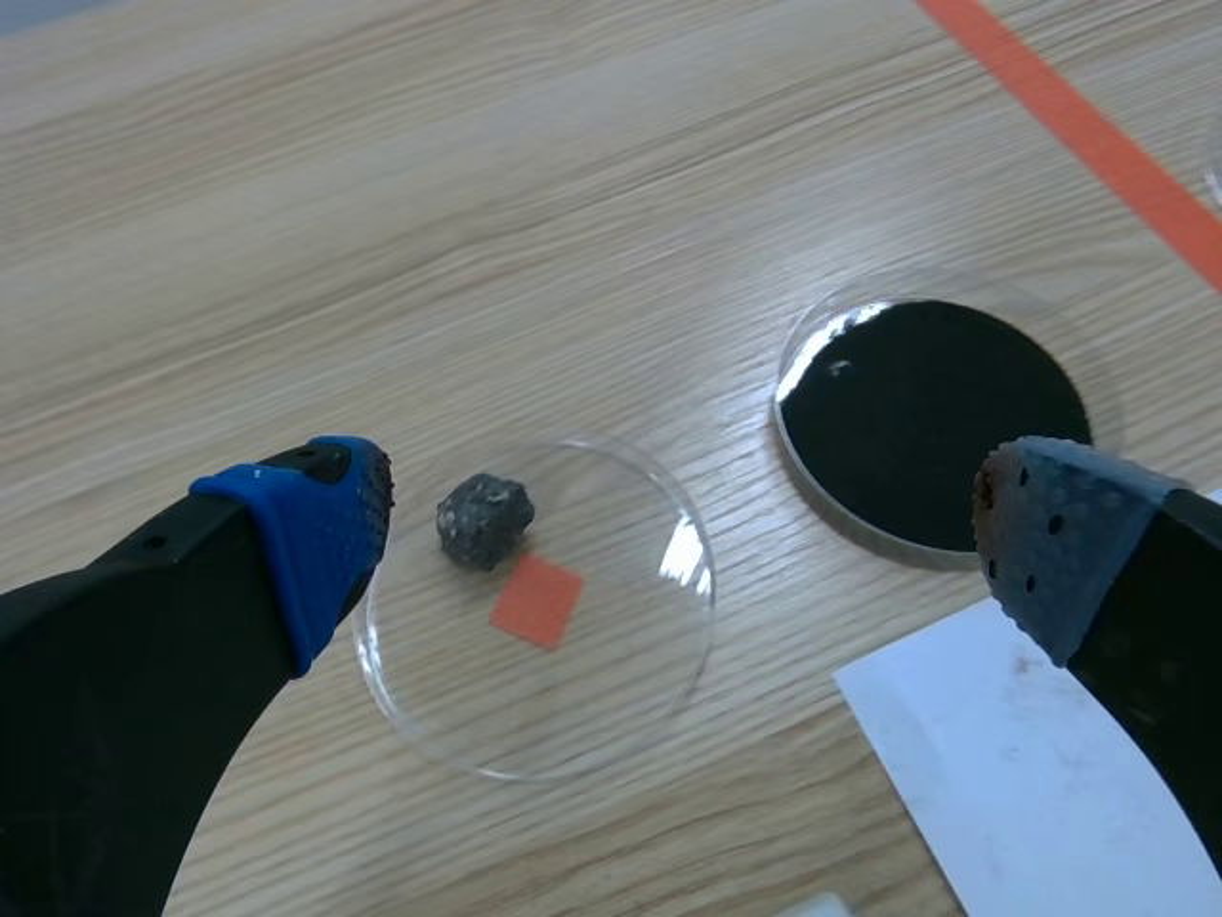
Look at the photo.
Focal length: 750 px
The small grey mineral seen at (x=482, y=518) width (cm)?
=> around 2.6 cm
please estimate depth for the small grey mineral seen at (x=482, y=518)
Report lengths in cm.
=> around 18.3 cm
